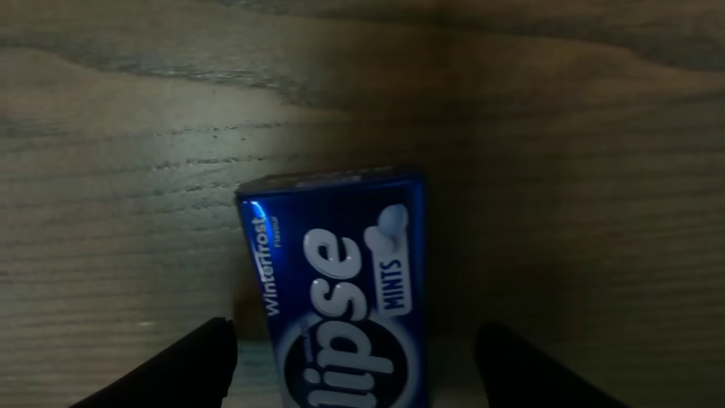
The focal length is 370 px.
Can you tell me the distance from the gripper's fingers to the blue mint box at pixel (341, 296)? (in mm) It measures 17 millimeters.
